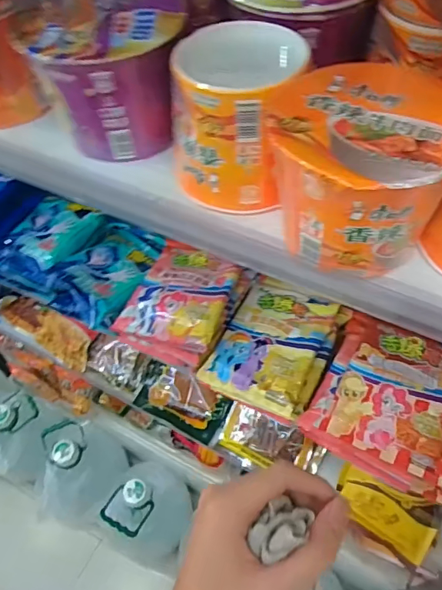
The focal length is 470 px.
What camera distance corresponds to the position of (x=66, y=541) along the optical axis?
63.70 inches

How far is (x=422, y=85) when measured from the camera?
1.044 ft

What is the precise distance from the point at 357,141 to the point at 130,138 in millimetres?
220

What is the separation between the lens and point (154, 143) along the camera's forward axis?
446 mm

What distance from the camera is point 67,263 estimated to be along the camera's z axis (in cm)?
64.3

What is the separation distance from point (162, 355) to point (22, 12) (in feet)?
1.256

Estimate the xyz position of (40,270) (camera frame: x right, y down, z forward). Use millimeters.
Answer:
(-247, -34, 649)

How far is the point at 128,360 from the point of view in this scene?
37.57 inches

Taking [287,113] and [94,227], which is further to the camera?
[94,227]

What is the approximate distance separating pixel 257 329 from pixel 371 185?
335 millimetres

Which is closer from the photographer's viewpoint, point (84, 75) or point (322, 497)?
point (322, 497)

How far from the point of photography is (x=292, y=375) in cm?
53.2

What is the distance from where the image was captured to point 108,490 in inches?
51.99

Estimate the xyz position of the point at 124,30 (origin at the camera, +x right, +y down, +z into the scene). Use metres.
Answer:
(-0.078, -0.213, 0.380)

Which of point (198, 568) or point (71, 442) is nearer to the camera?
point (198, 568)

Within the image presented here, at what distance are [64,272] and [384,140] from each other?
45.4 cm

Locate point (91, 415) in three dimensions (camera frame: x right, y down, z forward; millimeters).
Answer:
(-329, 306, 1208)

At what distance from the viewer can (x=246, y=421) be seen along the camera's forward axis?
867mm

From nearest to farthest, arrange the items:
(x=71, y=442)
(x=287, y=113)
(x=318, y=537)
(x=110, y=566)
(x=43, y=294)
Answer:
(x=318, y=537) → (x=287, y=113) → (x=43, y=294) → (x=71, y=442) → (x=110, y=566)

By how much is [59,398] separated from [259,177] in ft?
3.555

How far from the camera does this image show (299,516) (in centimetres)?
27.4

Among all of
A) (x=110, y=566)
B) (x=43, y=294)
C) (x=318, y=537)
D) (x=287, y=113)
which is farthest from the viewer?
(x=110, y=566)

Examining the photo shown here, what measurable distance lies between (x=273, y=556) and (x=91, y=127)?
359 mm
